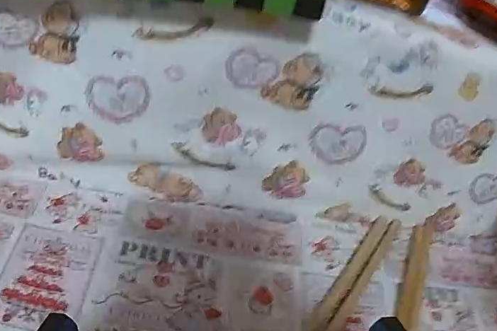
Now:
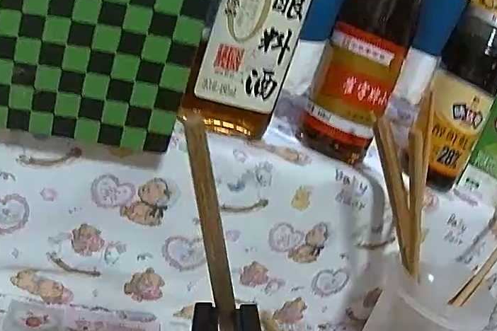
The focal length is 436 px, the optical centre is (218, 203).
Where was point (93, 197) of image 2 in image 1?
[228, 75]
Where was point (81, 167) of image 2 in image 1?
[213, 40]
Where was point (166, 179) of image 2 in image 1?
[317, 54]
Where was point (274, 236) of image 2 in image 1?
[436, 129]
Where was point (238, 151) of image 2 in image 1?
[399, 26]
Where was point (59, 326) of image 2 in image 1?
[184, 228]
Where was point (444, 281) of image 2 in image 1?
out of view
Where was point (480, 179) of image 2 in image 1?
out of view
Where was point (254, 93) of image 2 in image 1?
out of view
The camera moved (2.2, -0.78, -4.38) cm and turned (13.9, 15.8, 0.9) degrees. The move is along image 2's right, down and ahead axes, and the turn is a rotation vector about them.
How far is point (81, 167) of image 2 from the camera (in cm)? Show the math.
Match in image 1: (213, 40)
Lens distortion: too large to triangulate
Depth by eye: about 26.1 cm
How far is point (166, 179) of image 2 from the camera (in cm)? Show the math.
Match in image 1: (317, 54)
Lens distortion: too large to triangulate
Depth by eye: about 27.9 cm
